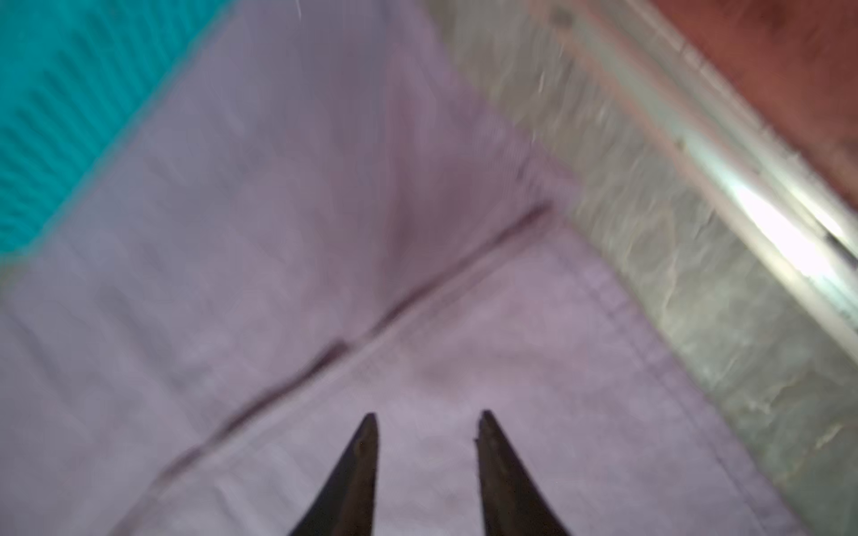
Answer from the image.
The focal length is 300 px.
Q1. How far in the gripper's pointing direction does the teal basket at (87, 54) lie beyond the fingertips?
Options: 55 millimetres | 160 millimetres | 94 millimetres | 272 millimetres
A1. 94 millimetres

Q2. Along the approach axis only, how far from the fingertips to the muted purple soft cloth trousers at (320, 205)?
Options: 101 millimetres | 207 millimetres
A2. 101 millimetres

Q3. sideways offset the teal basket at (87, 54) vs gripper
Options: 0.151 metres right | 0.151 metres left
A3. 0.151 metres left

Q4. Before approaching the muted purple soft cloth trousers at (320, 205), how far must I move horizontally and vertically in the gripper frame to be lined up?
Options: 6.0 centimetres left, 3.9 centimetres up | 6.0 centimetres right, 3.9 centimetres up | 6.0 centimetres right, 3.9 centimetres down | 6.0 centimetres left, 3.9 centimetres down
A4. 6.0 centimetres left, 3.9 centimetres up

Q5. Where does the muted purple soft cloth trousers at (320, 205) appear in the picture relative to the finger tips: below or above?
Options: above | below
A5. above

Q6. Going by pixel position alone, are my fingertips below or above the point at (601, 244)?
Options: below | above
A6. below

